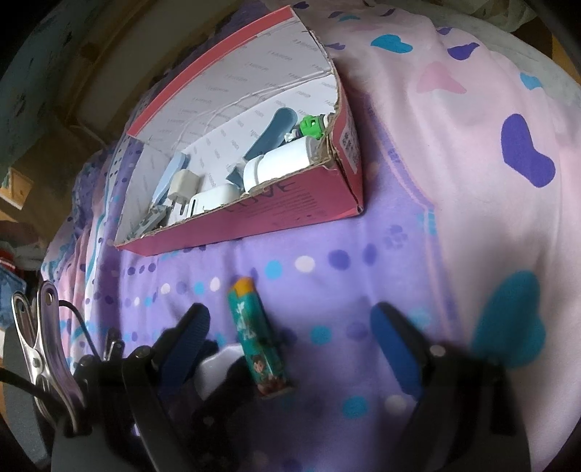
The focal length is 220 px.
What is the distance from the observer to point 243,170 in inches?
6.37

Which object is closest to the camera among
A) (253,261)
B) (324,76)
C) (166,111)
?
(253,261)

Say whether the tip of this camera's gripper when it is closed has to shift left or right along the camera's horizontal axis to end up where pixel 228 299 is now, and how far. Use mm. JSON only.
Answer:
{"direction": "left", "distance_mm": 45}

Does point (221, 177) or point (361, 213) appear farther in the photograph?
point (221, 177)

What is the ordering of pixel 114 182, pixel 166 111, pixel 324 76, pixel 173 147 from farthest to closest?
pixel 114 182, pixel 173 147, pixel 166 111, pixel 324 76

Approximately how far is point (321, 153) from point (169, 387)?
113 millimetres

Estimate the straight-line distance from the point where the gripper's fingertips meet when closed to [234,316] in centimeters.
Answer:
4.2

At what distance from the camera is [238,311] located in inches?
5.45

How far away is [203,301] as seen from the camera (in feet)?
0.541

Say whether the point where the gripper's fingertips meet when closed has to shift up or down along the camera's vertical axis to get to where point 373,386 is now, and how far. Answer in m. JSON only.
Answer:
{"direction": "down", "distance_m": 0.031}

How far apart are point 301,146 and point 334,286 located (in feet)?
0.250

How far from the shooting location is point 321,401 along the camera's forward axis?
0.307ft

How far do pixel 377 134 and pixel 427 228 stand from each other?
7.1cm

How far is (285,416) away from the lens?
3.94 inches

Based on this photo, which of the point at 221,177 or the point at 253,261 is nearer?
the point at 253,261

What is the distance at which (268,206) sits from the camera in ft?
0.388

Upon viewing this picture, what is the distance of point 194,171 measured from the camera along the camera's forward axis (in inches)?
9.55

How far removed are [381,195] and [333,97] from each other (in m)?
0.116

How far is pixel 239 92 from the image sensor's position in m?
0.205

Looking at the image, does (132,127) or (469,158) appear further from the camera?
(132,127)

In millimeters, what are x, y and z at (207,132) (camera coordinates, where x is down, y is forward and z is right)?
(-150, 260, -111)

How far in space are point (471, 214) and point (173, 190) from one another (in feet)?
0.796

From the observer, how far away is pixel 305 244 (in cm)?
13.8

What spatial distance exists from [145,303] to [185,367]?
7.32 inches

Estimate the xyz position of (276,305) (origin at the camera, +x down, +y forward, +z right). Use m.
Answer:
(0.037, 0.134, -0.008)

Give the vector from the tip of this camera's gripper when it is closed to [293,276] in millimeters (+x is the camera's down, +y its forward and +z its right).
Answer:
(-17, 6, 1)

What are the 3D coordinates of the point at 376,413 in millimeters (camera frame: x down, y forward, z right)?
(80, 79, 41)
